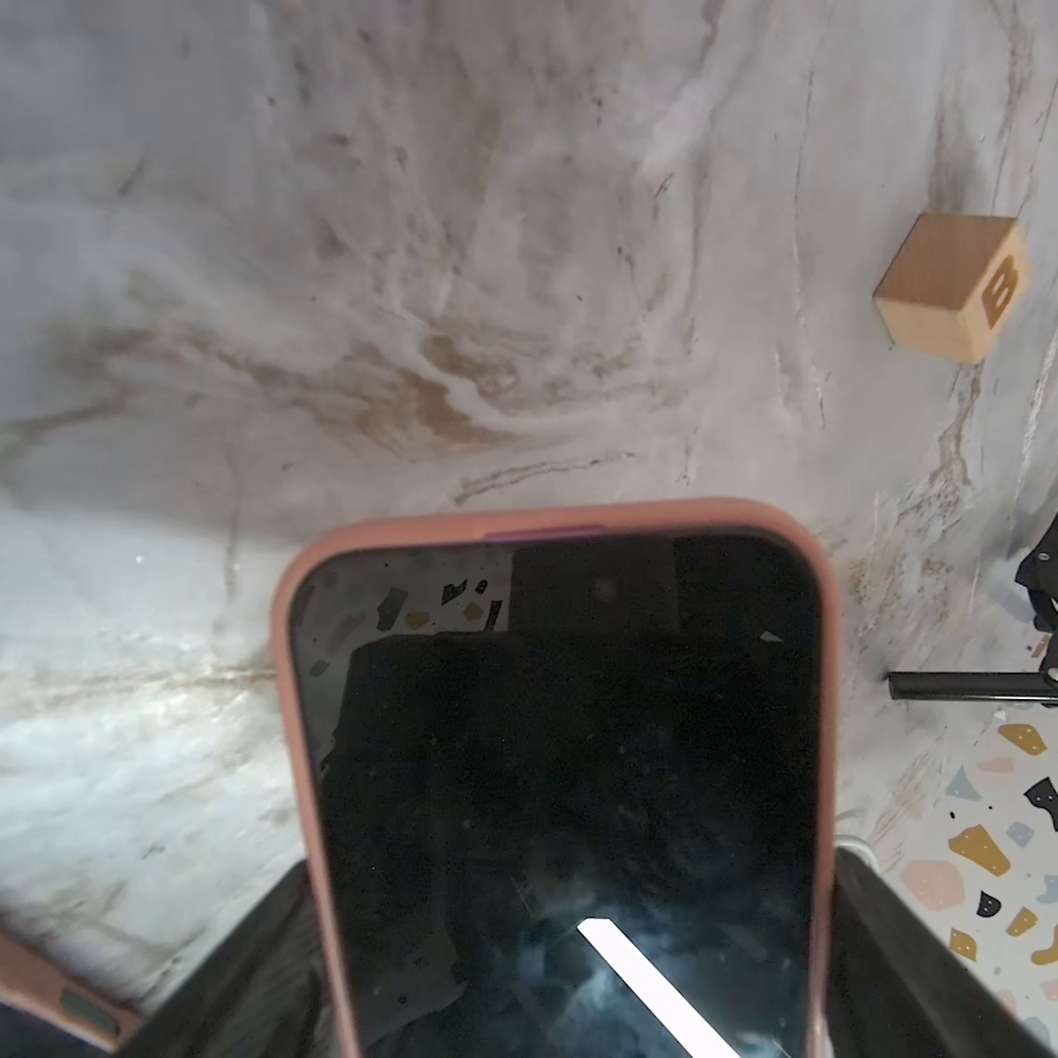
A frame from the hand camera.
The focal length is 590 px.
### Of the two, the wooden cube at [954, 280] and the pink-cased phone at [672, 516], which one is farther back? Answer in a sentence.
From the camera's viewpoint, the farther of the wooden cube at [954, 280] and the pink-cased phone at [672, 516] is the wooden cube.

